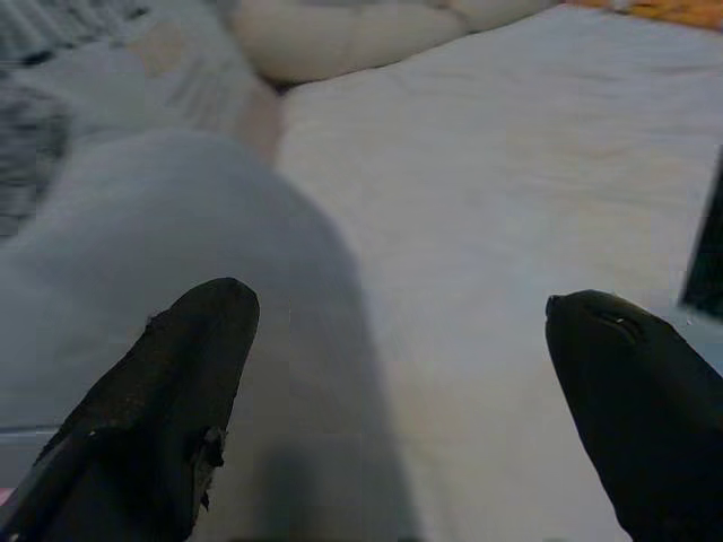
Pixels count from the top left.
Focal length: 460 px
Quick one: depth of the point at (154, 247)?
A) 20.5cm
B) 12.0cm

A

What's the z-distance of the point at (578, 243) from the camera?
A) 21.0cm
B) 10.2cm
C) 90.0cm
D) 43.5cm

D

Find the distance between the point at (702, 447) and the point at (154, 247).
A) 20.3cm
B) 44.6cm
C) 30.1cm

A

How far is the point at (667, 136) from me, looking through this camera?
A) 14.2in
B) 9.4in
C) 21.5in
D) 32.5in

C

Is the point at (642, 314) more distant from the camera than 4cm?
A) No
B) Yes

B

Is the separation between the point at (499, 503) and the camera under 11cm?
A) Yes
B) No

B

